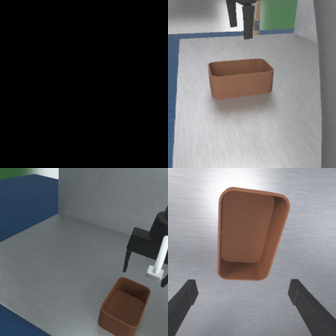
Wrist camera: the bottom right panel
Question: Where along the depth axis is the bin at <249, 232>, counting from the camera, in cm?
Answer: The depth is 29.3 centimeters.

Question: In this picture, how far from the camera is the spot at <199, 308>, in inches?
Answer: Approximately 16.8 inches.

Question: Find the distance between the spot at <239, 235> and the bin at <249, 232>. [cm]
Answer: They're about 2.8 centimeters apart.

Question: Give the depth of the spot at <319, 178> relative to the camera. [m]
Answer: About 0.259 meters from the camera.

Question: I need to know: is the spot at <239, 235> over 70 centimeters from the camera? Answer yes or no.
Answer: no

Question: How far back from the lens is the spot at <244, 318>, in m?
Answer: 0.506 meters, roughly.

